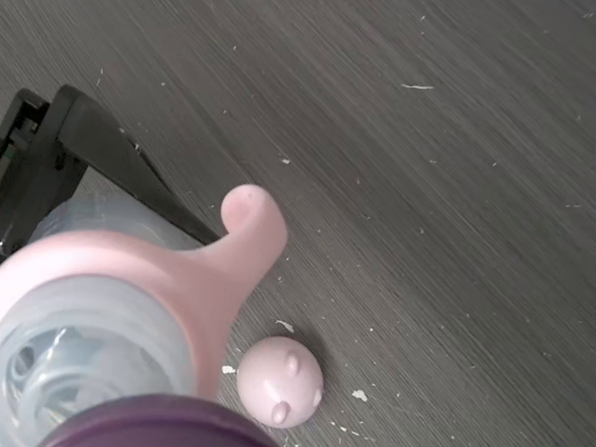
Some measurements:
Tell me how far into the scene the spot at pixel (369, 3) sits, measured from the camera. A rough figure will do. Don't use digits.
forty-four centimetres

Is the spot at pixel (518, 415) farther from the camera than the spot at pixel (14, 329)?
yes

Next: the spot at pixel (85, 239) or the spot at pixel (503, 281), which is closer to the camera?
the spot at pixel (85, 239)

